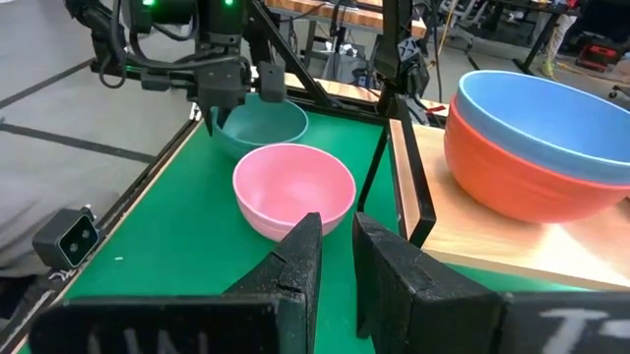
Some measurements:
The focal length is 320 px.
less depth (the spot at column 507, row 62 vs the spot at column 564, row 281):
spot at column 564, row 281
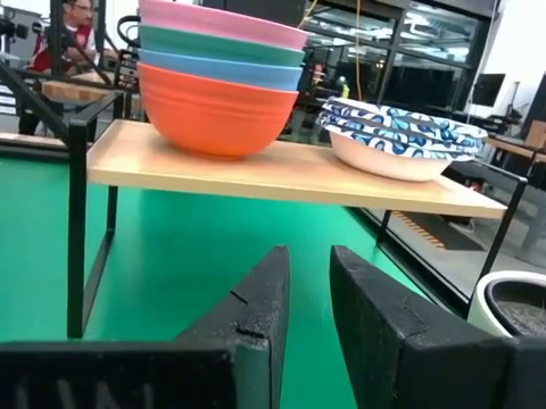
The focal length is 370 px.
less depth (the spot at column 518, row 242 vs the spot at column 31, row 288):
spot at column 31, row 288
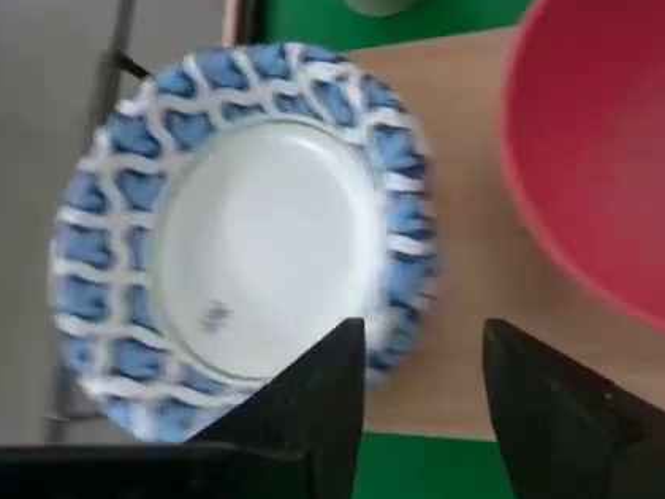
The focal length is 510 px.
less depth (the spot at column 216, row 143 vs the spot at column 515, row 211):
spot at column 515, row 211
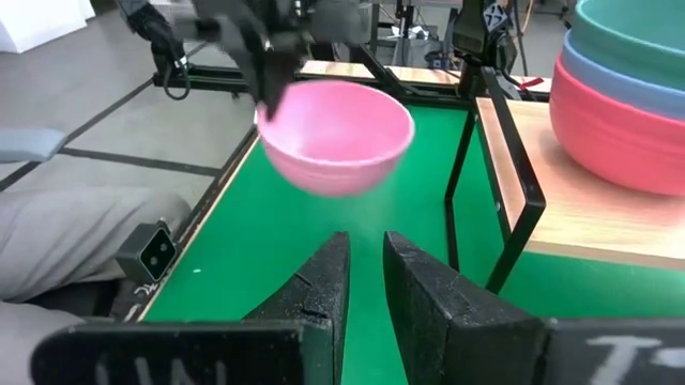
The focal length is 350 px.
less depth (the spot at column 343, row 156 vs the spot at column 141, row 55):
spot at column 343, row 156
